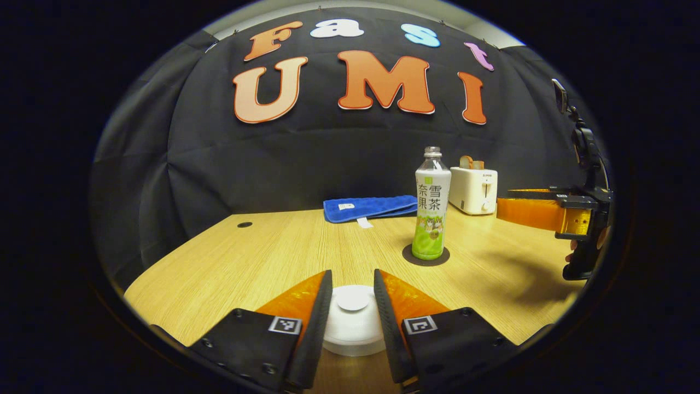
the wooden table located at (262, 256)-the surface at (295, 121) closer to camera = the wooden table located at (262, 256)
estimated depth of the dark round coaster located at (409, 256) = 32.1 cm
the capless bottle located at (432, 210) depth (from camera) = 27.1 cm
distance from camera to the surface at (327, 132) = 56.3 cm
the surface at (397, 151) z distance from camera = 59.3 cm
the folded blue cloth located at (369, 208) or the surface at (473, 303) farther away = the folded blue cloth located at (369, 208)
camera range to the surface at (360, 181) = 63.3 cm
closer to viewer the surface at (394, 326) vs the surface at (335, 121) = the surface at (394, 326)
